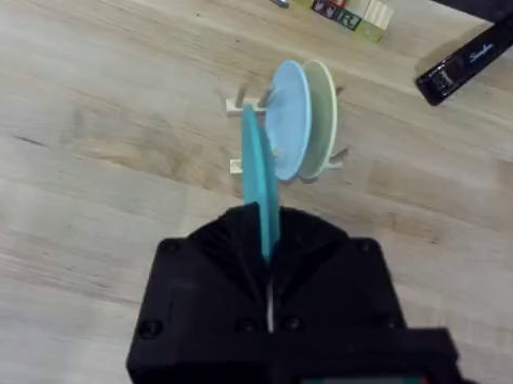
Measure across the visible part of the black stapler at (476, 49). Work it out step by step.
True size ≈ 3.4 cm
Opposite edges: (470, 41), (487, 65)
Apparent size = √((487 - 470)² + (65 - 41)²) = 29 px
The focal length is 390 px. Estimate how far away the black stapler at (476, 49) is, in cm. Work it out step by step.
Distance = focal length × true size / apparent size = 390 × 3.4 / 29 = 45.7 cm
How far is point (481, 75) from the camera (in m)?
0.502
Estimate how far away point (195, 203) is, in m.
0.420
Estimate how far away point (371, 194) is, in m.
0.455
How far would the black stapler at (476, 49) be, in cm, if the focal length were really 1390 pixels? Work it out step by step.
Distance = focal length × true size / apparent size = 1390 × 3.4 / 29 = 163.0 cm
